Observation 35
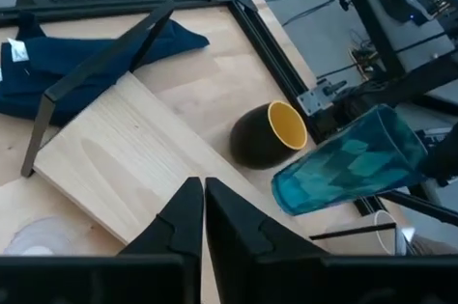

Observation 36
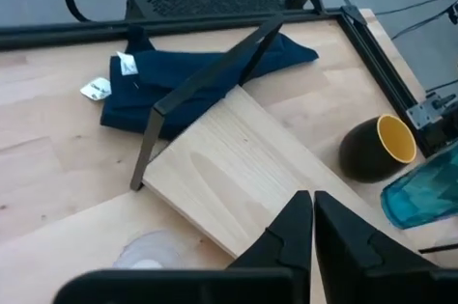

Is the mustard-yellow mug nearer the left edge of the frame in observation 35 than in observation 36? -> yes
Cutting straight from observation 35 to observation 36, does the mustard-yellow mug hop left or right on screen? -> right
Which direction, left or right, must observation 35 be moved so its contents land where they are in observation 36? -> right
